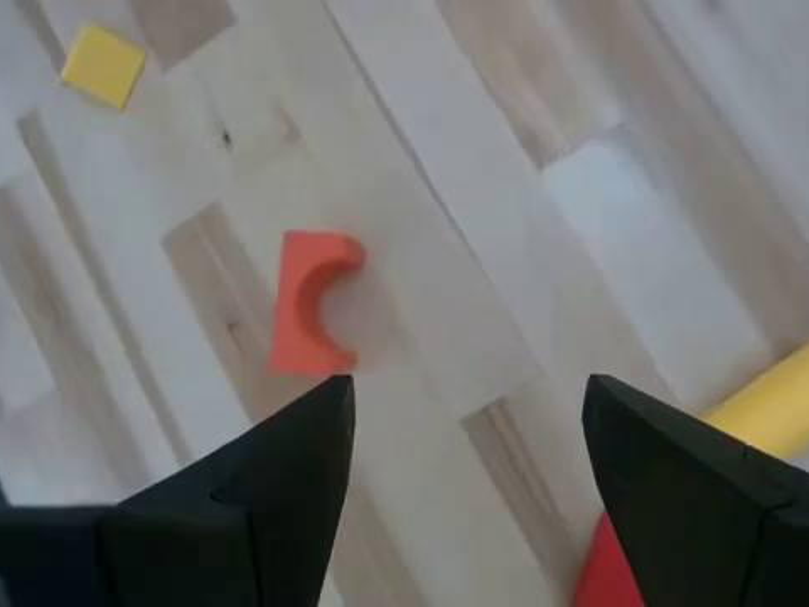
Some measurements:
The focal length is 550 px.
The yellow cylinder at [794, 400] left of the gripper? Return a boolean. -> False
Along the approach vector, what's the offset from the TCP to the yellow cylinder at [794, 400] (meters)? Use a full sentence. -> The axial distance from the jaws to the yellow cylinder at [794, 400] is 0.085 m.
